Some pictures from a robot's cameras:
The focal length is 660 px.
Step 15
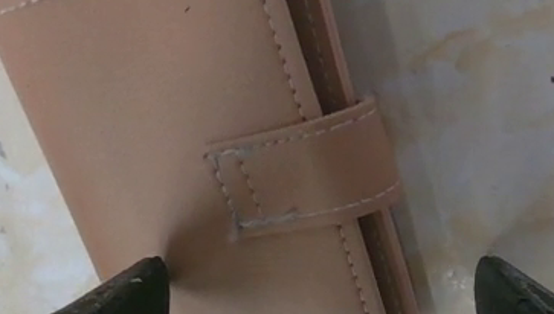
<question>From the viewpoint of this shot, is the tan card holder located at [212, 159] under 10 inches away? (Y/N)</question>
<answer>Y.</answer>
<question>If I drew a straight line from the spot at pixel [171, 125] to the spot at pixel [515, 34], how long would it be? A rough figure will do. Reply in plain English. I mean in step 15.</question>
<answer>Estimated: 3 inches.</answer>
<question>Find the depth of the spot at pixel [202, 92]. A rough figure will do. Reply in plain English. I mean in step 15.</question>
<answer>Looks like 5 inches.</answer>
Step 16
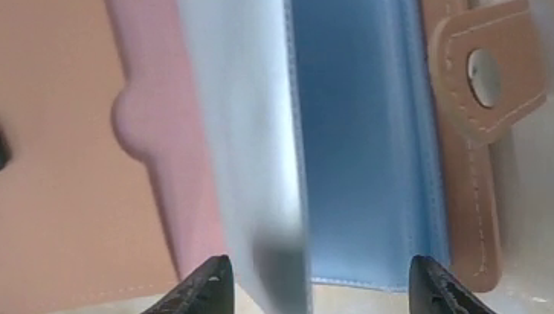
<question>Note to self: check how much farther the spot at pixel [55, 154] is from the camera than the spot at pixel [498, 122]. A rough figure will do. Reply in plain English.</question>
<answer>It's 2 inches farther away.</answer>
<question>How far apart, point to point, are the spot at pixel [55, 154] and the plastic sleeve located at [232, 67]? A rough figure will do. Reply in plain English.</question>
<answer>Roughly 3 inches in a straight line.</answer>
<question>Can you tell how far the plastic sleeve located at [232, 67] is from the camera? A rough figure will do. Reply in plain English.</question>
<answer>Roughly 6 inches.</answer>
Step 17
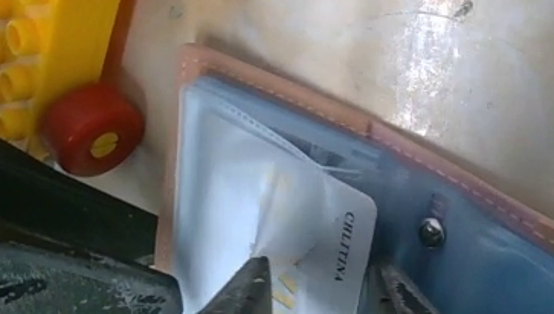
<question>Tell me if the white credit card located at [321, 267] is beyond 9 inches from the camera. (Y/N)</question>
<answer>N.</answer>
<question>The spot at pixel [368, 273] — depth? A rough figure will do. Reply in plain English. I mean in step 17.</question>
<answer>5 inches, roughly.</answer>
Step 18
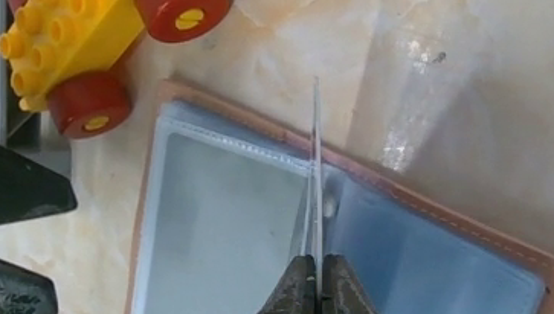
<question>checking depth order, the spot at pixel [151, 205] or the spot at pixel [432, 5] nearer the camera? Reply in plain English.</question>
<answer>The spot at pixel [432, 5], it seems.</answer>
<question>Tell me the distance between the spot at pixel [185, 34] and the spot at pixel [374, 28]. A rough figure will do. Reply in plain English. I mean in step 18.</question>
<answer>Around 3 inches, point to point.</answer>
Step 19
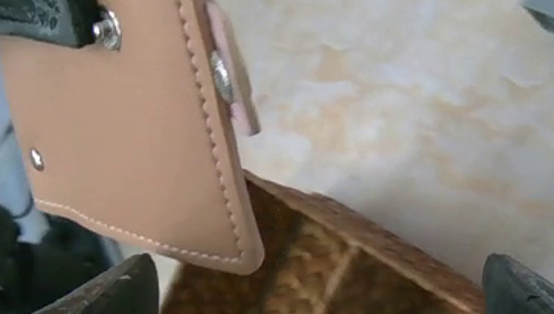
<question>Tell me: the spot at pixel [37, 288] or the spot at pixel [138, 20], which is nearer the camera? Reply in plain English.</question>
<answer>Going with the spot at pixel [138, 20].</answer>
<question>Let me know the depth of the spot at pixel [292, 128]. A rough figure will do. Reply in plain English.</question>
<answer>19 inches, roughly.</answer>
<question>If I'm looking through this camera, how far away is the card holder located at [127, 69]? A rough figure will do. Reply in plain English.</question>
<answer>Somewhere near 5 inches.</answer>
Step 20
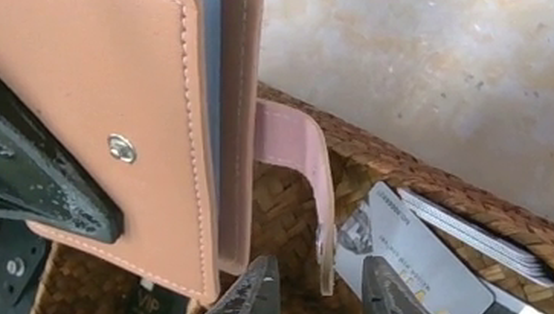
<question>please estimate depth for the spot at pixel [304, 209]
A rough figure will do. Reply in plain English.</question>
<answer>The depth is 14 inches.</answer>
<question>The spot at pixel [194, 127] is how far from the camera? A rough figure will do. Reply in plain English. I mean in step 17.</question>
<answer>The depth is 7 inches.</answer>
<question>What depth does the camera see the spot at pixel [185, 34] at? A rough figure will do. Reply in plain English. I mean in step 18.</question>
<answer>The spot at pixel [185, 34] sits about 9 inches away.</answer>
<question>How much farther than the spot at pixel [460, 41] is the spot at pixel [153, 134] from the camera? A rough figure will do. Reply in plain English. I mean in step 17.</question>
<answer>3 inches behind.</answer>
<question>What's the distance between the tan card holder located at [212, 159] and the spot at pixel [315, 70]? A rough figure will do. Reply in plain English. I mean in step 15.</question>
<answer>Approximately 1 inch.</answer>
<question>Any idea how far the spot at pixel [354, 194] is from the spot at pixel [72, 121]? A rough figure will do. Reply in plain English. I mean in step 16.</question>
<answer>Looks like 3 inches.</answer>
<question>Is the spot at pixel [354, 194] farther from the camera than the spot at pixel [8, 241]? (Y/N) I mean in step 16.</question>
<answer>N.</answer>
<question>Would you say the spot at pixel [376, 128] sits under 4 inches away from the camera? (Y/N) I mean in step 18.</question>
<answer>N.</answer>
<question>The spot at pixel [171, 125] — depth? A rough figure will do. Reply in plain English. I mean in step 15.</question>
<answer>About 6 inches.</answer>
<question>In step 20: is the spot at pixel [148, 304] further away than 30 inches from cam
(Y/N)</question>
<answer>N.</answer>
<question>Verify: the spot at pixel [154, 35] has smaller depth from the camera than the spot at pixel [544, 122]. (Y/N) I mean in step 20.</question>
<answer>Y.</answer>
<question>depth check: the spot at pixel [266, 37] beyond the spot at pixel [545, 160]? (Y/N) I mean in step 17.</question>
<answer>Y.</answer>
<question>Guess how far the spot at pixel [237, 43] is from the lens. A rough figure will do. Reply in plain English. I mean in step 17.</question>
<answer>Maybe 7 inches.</answer>
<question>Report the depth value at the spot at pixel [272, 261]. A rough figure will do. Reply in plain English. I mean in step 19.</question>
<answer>Depth: 17 inches.</answer>
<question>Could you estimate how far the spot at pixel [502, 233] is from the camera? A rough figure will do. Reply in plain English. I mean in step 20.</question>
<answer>I'd say 9 inches.</answer>
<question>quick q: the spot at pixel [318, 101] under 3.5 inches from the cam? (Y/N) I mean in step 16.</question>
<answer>N.</answer>
